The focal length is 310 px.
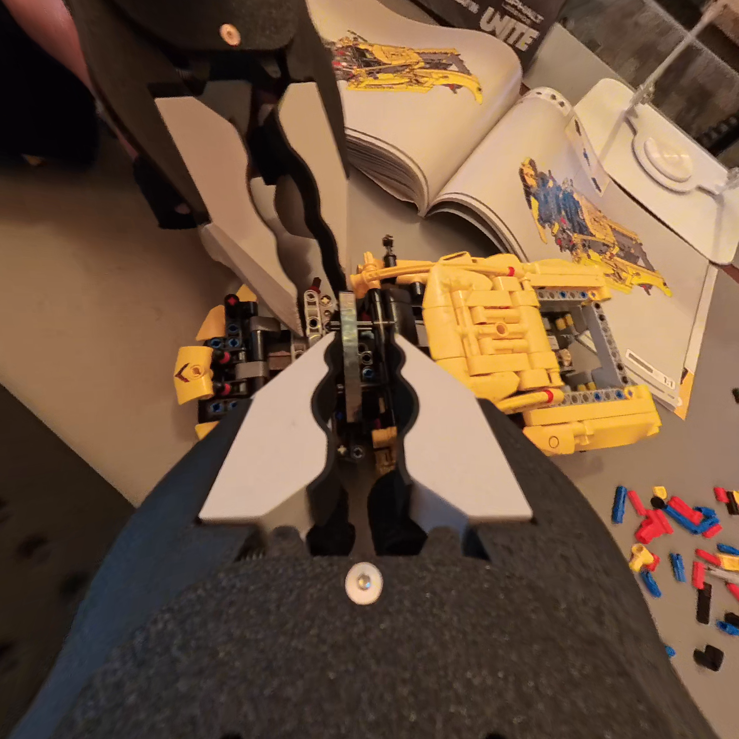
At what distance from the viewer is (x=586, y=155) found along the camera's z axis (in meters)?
0.29

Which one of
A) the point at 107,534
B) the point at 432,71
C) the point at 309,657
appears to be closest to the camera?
the point at 309,657

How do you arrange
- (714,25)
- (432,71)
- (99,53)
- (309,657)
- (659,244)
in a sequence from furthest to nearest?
(714,25)
(659,244)
(432,71)
(99,53)
(309,657)

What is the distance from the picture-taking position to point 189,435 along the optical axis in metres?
0.16

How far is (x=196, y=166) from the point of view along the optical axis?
0.384 ft

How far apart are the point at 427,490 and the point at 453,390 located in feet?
0.13

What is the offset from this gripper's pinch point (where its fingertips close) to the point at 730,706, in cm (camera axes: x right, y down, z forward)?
(21.3, 21.4, 3.0)

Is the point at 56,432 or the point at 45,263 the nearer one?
the point at 56,432

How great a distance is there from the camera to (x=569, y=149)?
273 mm

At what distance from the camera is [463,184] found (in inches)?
8.74

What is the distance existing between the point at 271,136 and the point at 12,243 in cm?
15.4

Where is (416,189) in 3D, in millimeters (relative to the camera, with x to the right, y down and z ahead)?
(34, -131, 225)

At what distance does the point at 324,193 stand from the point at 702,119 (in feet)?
10.09

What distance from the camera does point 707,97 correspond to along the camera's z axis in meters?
2.00

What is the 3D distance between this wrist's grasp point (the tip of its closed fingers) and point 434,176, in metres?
0.16

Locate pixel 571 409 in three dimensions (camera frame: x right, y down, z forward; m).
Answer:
(0.105, 0.021, 0.162)

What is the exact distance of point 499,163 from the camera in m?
0.23

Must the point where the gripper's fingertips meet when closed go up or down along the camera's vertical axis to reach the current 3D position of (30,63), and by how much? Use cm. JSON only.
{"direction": "up", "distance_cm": 12.4}

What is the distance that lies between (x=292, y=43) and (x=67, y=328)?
0.17m

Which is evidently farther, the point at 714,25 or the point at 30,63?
the point at 714,25

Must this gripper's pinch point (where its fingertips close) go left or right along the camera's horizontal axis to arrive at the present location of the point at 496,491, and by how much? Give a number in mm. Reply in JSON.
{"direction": "right", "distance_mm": 29}

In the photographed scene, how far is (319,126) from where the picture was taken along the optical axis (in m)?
0.14

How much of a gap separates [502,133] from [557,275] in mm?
150

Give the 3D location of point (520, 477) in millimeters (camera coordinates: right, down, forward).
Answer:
(34, 25, 71)

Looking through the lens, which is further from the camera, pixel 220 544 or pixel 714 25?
pixel 714 25

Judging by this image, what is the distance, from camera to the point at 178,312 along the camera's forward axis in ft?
0.58

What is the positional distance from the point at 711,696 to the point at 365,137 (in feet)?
1.35
